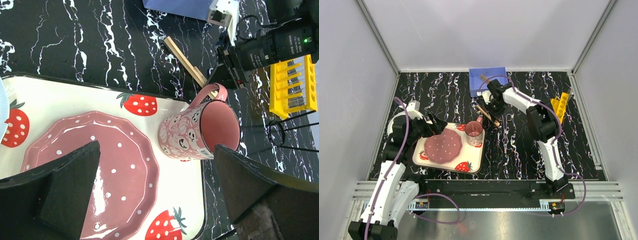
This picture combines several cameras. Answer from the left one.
Which way to the pink plate located at 118,162 from the tool tip, left or right? Answer in JSON.
Answer:
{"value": "left"}
How far back from the lens is the strawberry tray located at 75,95 in centimetres? Answer in JSON.
Answer:
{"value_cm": 29.8}
Is the strawberry tray located at 75,95 on the gripper's right or left side? Answer in JSON.
Answer:
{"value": "left"}
how far ahead along the gripper direction is the pink plate located at 118,162
(in centimetres) Answer in JSON.
Answer:
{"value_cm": 6.8}
